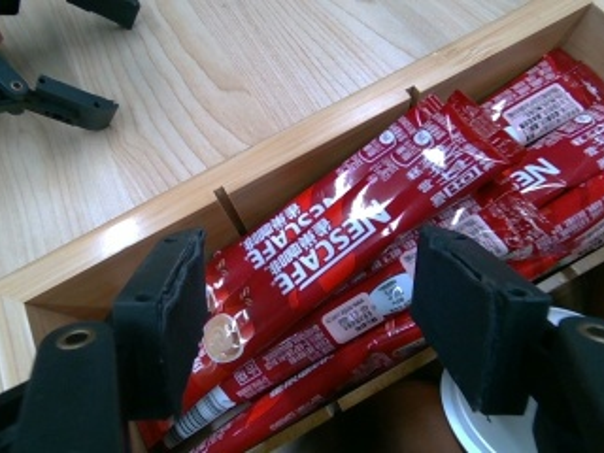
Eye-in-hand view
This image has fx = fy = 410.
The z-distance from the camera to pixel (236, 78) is 238 mm.
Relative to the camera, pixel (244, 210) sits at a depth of 138 mm.
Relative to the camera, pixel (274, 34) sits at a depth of 248 mm.
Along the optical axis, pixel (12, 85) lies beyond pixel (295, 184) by 48 mm.
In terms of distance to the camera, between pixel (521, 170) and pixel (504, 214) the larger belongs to pixel (521, 170).
